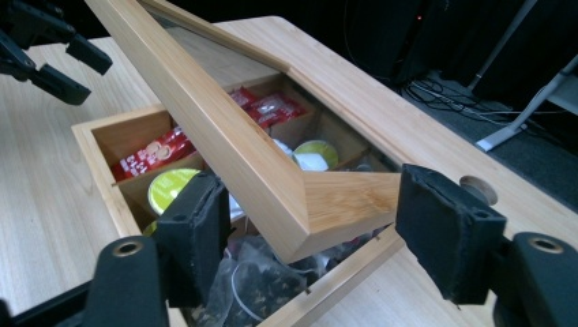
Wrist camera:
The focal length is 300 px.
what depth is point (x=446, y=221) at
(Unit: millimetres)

73mm

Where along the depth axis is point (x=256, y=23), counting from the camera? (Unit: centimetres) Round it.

63cm

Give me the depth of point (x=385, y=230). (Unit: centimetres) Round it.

22cm

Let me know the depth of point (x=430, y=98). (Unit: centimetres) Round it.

182cm

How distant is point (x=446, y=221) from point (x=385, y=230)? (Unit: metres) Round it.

0.16m

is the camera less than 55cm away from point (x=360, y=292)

yes

